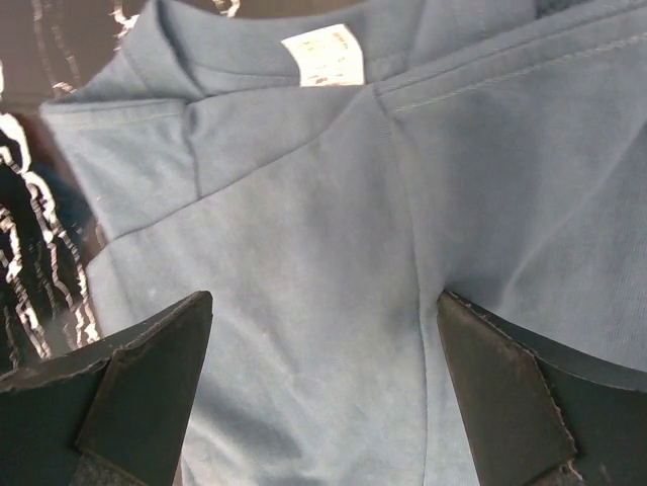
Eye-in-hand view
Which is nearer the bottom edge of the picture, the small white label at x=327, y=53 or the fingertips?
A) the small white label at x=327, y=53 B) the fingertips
B
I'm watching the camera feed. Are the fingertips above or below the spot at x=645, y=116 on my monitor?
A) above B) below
B
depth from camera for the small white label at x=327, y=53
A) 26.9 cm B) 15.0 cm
B
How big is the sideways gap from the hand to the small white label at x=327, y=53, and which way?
Right by 0.2 cm
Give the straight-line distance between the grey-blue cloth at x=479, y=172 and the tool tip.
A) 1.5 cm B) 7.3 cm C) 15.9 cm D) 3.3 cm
B
